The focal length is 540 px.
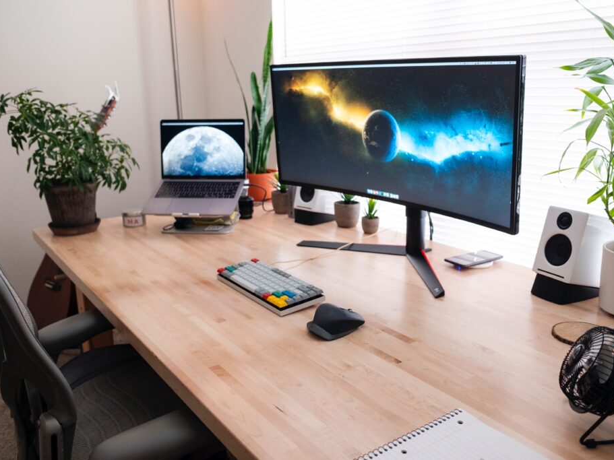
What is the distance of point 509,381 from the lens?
3.03 ft

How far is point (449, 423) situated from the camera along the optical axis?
0.80 meters

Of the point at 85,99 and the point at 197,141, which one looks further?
the point at 85,99

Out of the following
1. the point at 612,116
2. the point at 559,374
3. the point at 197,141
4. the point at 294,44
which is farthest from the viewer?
the point at 294,44

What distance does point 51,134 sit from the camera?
5.97ft

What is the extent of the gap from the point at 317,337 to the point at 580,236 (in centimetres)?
65

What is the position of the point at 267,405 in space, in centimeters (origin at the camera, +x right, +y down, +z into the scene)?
(-6, 28, 87)

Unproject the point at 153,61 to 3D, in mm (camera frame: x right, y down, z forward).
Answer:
(-806, -883, 2858)

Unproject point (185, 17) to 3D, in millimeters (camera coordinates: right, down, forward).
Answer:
(-658, -1149, 2941)

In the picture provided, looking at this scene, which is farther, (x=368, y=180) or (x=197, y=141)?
(x=197, y=141)

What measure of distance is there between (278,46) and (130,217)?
1103 millimetres

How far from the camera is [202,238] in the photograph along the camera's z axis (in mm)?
1872

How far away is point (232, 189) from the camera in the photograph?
205cm

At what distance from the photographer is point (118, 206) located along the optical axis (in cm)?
292

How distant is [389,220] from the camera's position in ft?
7.09

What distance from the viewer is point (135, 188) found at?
2960mm

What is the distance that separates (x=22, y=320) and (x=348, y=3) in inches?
69.5

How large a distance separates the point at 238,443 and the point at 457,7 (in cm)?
149

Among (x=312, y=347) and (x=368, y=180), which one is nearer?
(x=312, y=347)

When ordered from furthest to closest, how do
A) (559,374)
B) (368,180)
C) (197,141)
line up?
(197,141) → (368,180) → (559,374)

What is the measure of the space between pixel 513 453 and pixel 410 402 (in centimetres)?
18

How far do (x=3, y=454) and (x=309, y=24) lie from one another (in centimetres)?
205

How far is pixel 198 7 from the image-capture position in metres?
2.98
